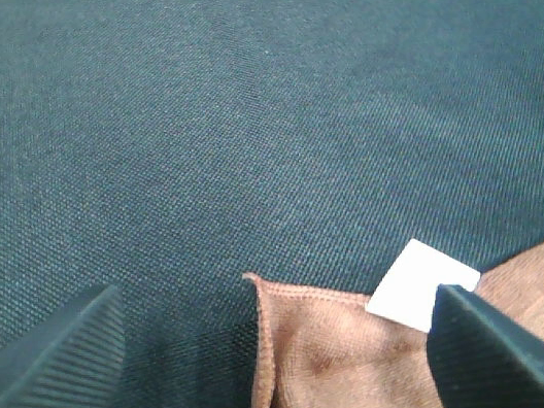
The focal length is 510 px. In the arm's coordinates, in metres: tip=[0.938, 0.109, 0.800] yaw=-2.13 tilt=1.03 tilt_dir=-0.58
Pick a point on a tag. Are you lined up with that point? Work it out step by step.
Tag: pixel (422, 284)
Going straight down, the gripper lands at: (266, 380)
Gap right in the image ≈ 0.058 m
Gap up in the image ≈ 0.040 m
Image right, in the arm's axes = (cos(yaw), sin(yaw)) = (cos(-2.13), sin(-2.13)) = (-0.531, -0.848)
Image up, in the arm's axes = (-sin(yaw), cos(yaw)) = (0.848, -0.531)
Move = gap right × image right + gap up × image up = 0.058 × (-0.531, -0.848) + 0.040 × (0.848, -0.531) = (0.003, -0.070) m
Goal = tip + move = (0.938, 0.109) + (0.003, -0.070) = (0.941, 0.039) m
Distance to move = √(0.003² + (-0.070)²) = 0.070 m
Lined up (within 0.02 m)? 0.070 ≥ 0.02, so no
